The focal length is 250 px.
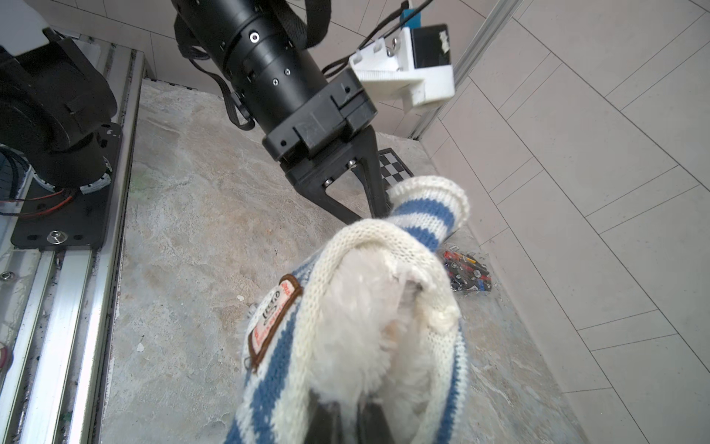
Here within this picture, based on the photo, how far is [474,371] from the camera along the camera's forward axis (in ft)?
1.43

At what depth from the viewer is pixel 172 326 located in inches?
11.40

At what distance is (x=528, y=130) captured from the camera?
1.874 ft

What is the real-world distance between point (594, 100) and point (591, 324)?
403mm

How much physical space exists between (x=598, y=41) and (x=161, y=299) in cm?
83.0

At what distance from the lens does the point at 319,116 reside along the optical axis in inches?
5.51

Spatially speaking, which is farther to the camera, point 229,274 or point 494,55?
point 494,55

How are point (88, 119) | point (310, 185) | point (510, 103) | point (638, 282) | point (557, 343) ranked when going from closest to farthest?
point (310, 185), point (88, 119), point (638, 282), point (557, 343), point (510, 103)

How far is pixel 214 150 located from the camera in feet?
1.45

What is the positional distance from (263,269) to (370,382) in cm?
31.3

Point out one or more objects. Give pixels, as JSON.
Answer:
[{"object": "teddy bear", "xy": [369, 326]}, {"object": "chest badge", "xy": [274, 319]}]

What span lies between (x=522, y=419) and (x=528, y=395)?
0.170 feet

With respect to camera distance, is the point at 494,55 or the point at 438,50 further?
the point at 494,55

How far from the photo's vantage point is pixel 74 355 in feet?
0.81

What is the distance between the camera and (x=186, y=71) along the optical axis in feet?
1.74

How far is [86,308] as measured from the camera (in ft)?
0.88

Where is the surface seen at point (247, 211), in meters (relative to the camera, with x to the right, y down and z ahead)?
(-0.154, -0.042, 0.408)

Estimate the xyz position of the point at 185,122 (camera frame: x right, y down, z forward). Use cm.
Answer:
(-28.0, -19.6, 44.7)
